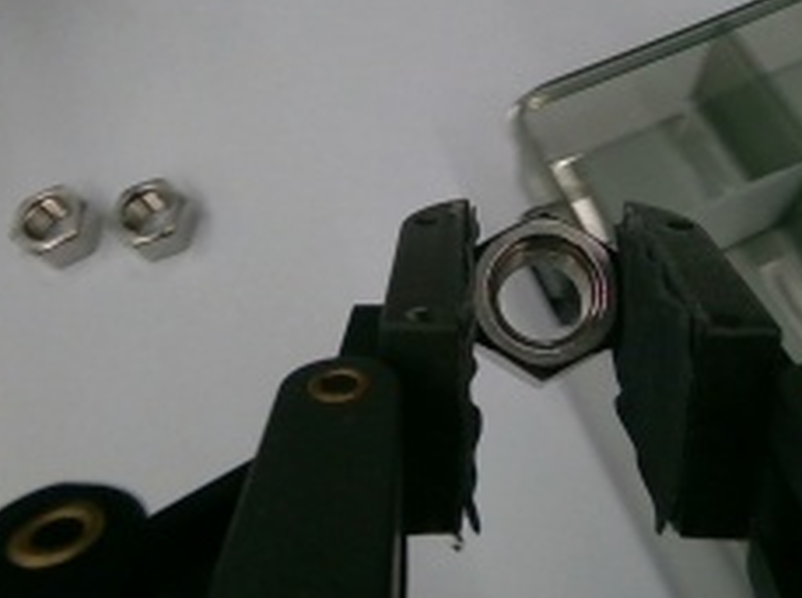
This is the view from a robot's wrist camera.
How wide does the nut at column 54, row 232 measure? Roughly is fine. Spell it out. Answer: twenty-four millimetres
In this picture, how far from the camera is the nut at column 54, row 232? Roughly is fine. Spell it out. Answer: two hundred twenty-nine millimetres
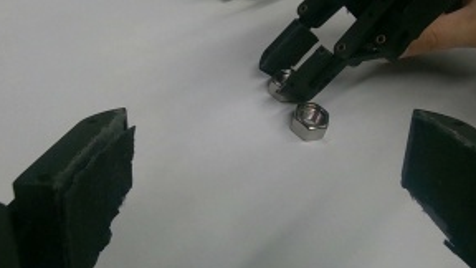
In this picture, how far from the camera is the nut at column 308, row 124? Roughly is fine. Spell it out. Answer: two hundred twenty-one millimetres
